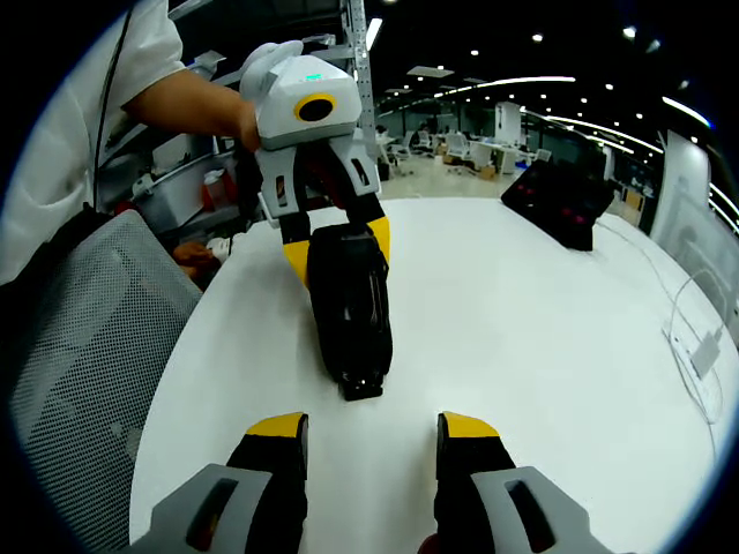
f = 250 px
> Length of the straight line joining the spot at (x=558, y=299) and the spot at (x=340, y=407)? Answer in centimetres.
Best guess: 23.6 centimetres.
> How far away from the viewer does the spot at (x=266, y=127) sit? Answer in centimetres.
Looks like 12.2 centimetres.
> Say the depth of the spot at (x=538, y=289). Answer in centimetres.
Estimated at 22.0 centimetres.
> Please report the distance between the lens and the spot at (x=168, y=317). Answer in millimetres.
Its depth is about 207 millimetres.
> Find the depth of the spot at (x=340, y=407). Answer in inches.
5.6 inches from the camera.
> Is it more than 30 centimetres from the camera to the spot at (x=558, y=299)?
Nope
